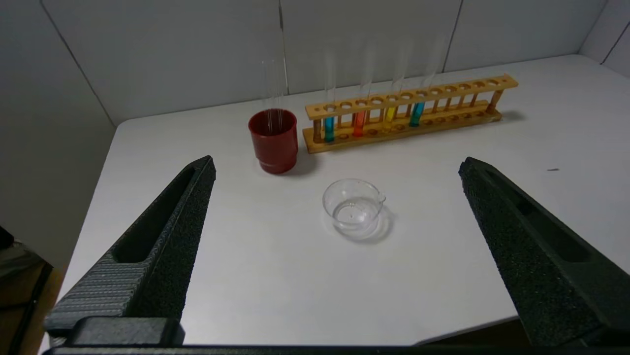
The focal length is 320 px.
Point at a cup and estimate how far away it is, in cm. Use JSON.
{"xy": [272, 124], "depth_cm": 56.5}
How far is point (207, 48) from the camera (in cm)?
64.4
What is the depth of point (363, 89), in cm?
73.2
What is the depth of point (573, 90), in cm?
71.4
